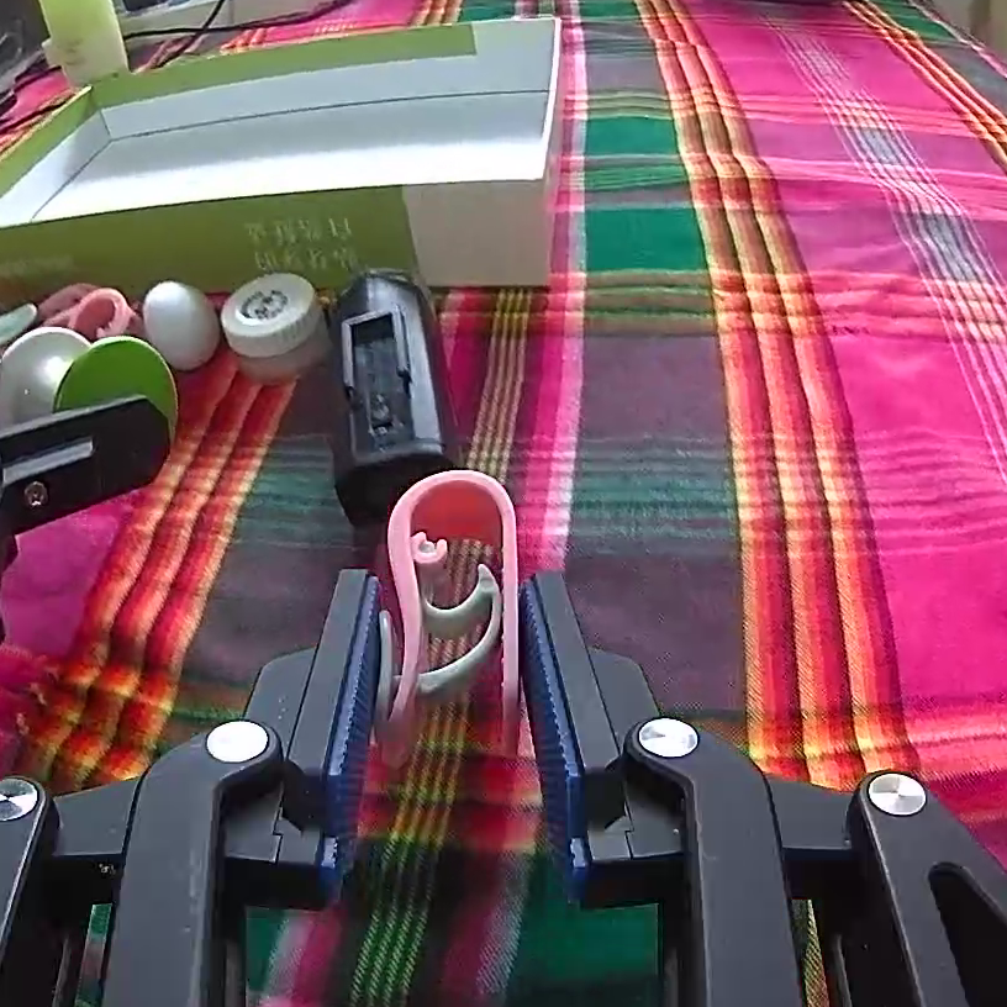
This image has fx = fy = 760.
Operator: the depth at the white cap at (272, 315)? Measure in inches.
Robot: 7.8 inches
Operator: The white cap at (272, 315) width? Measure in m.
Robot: 0.027 metres
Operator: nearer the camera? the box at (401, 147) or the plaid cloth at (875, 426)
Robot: the plaid cloth
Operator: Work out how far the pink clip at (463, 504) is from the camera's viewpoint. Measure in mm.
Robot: 129 millimetres
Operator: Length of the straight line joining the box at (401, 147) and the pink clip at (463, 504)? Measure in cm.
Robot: 20.6 centimetres
